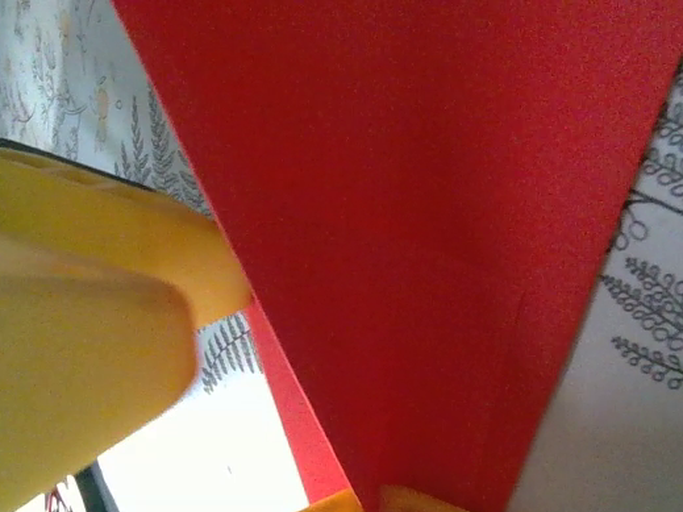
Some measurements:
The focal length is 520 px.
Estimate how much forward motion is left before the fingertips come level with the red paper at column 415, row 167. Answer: 1.2 cm.
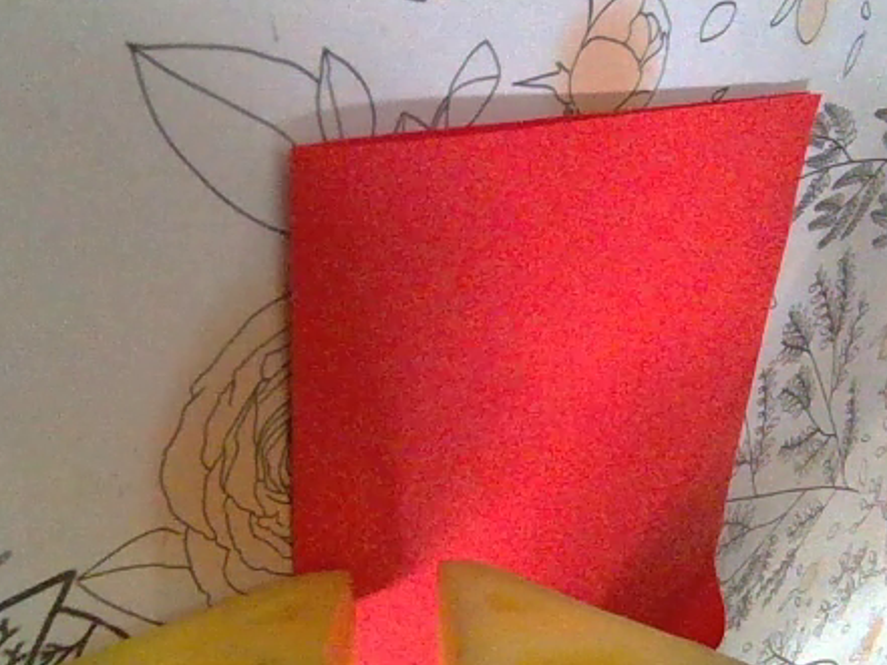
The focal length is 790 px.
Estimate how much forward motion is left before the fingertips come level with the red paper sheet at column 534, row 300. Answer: 1.8 cm.
